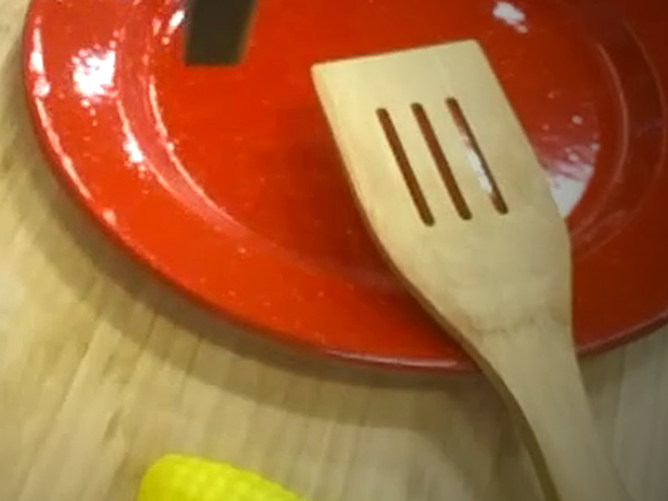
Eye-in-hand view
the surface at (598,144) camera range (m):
0.460
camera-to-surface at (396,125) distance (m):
0.406
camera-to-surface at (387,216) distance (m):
0.385
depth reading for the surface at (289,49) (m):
0.469
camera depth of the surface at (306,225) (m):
0.417
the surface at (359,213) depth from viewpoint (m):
0.426
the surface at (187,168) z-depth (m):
0.423
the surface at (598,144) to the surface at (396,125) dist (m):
0.088
